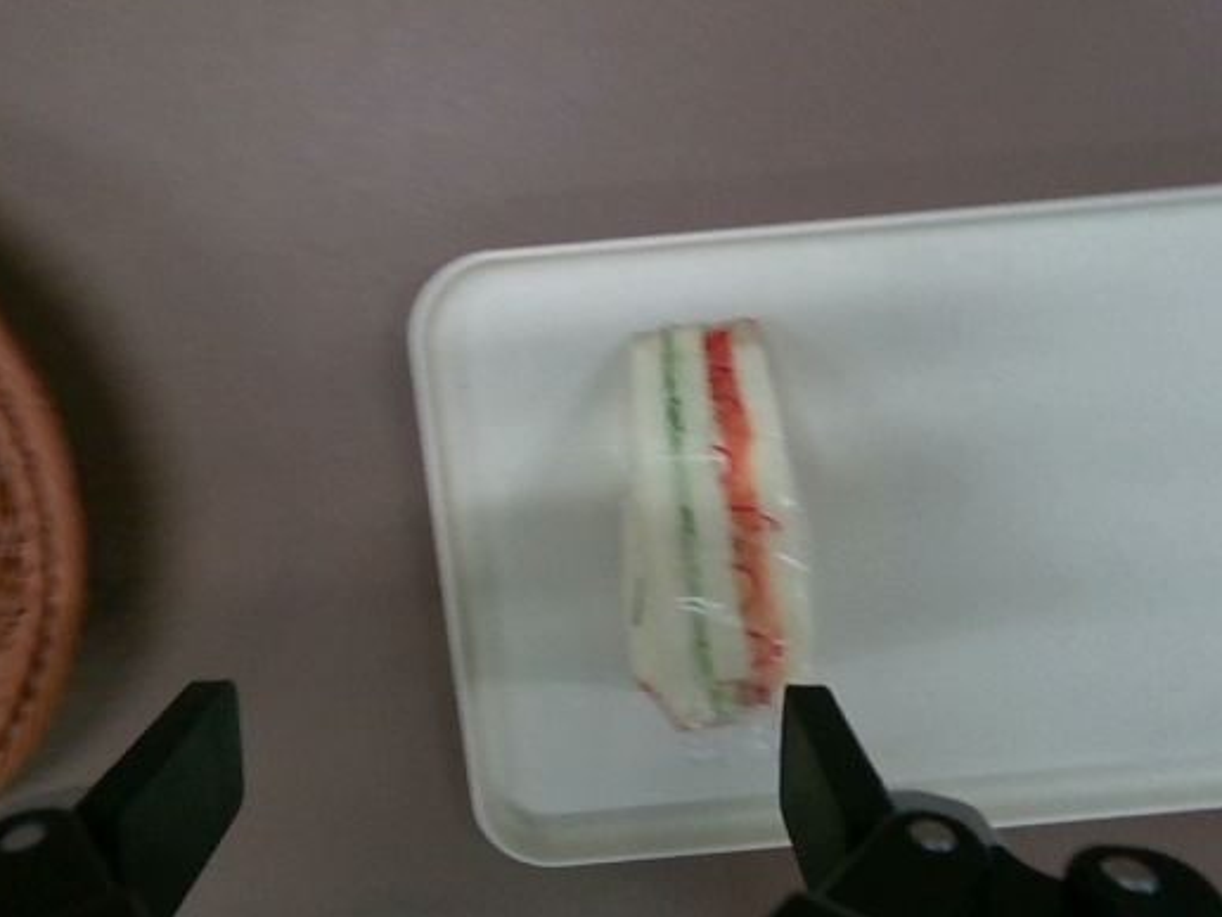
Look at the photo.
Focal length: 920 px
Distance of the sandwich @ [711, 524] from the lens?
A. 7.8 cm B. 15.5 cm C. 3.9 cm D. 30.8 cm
D.
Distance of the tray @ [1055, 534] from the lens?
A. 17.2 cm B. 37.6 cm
B.
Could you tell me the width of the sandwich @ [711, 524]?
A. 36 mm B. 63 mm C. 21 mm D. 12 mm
B.
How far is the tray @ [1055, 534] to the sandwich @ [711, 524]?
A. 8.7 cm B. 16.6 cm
B.
